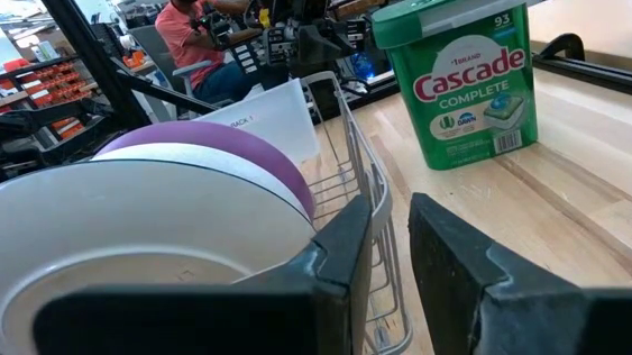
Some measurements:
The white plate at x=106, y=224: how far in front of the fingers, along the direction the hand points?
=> 4.1 centimetres.
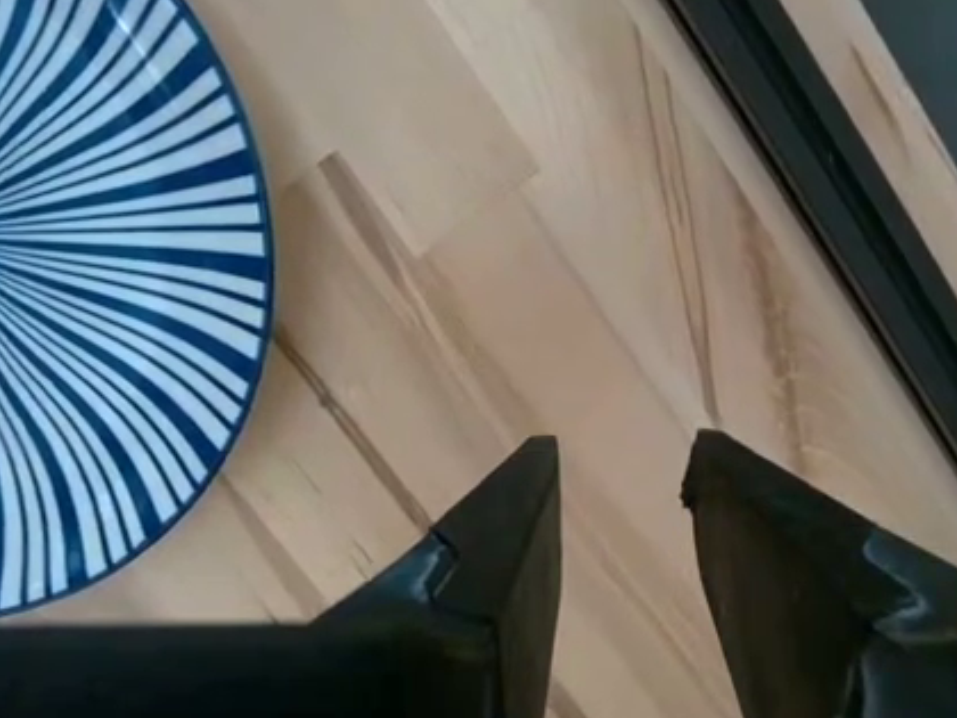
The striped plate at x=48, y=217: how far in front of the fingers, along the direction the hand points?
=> 11.0 centimetres.
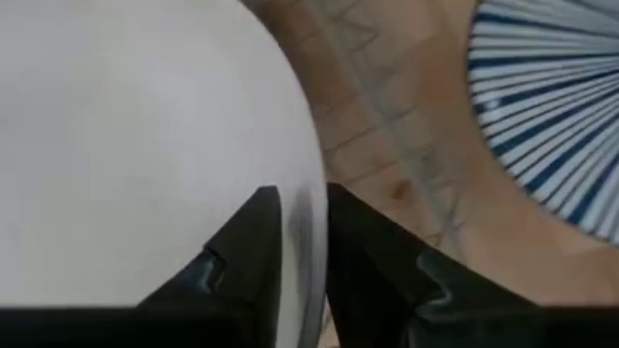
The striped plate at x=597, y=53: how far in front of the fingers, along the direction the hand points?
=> 17.1 centimetres.
